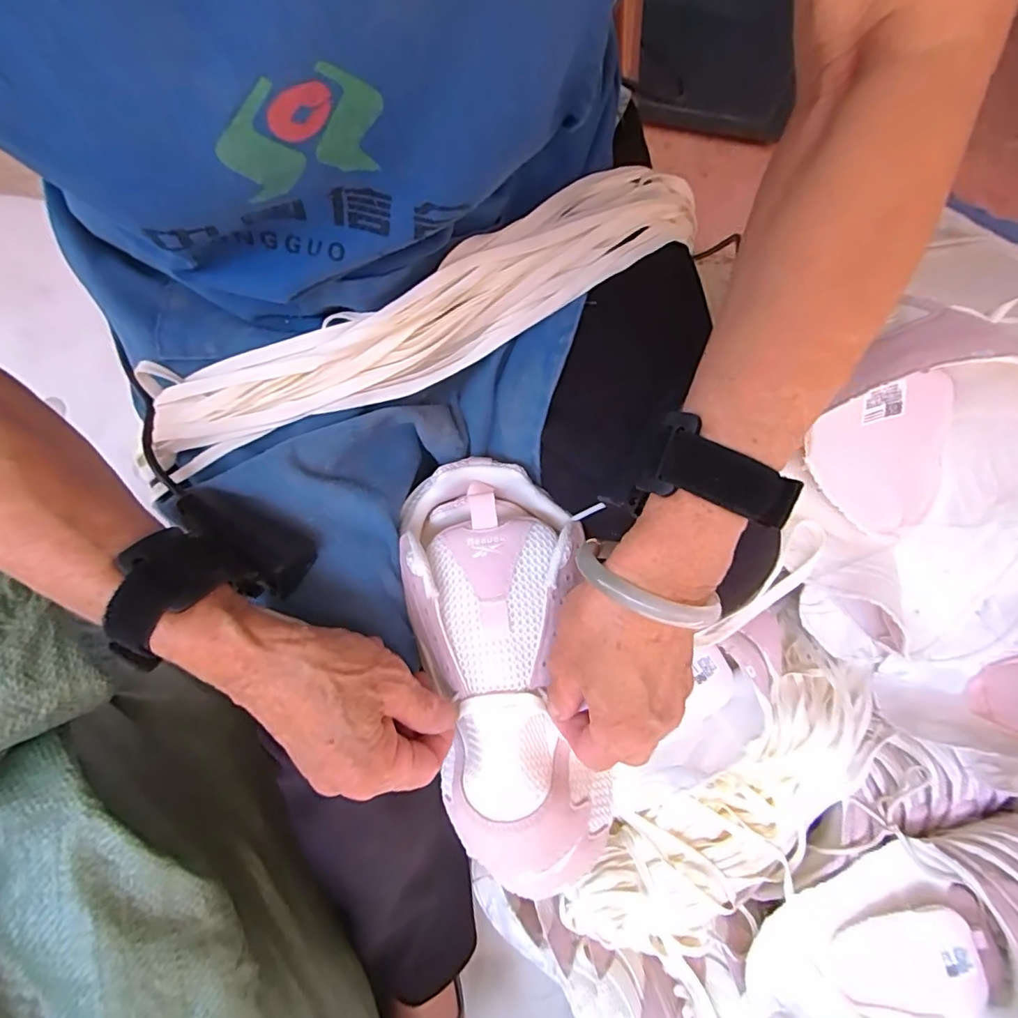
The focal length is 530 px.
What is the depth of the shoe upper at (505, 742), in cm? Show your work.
Edge pixels: (480, 460), (530, 900)
Real size ≈ 26.4 cm
Size in the image = sqrt((530 - 480)^2 + (900 - 460)^2) = 443 px
Depth = focal length * real size / size in the image = 530 * 26.4 / 443 = 31.6 cm
